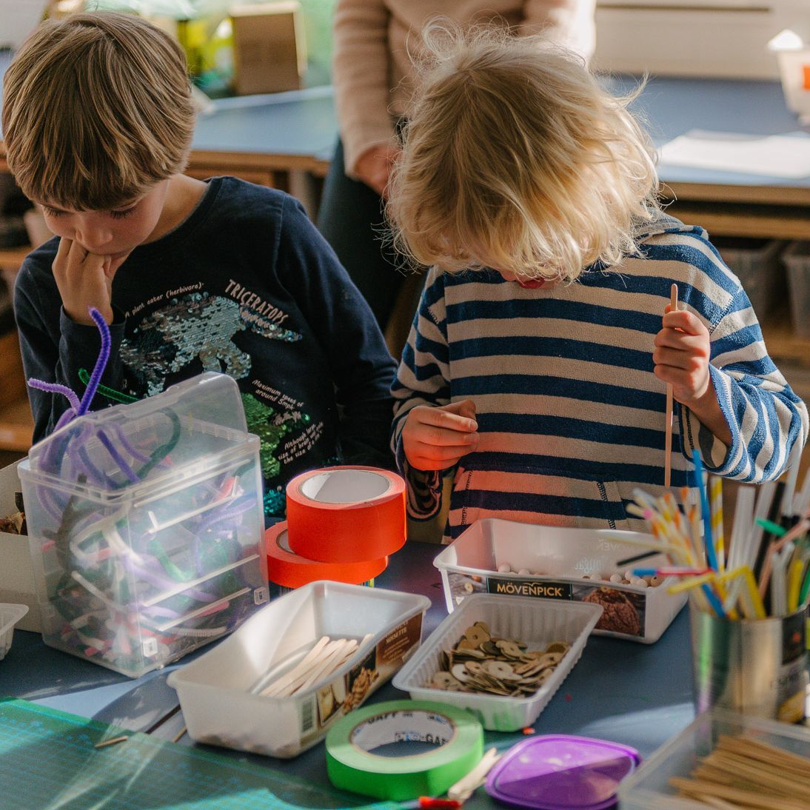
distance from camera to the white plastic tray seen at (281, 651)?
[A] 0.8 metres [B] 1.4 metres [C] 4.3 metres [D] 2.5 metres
B
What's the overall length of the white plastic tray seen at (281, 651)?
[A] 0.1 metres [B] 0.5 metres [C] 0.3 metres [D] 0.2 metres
D
